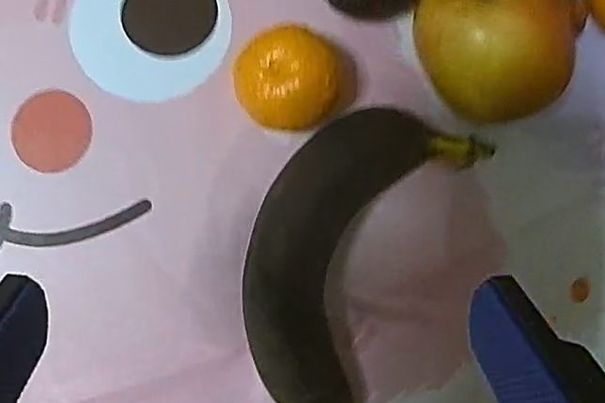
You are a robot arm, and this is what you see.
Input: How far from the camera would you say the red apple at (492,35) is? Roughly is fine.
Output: 8 inches
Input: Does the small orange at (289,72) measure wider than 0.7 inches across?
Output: yes
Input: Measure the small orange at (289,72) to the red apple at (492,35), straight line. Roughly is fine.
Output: 3 inches
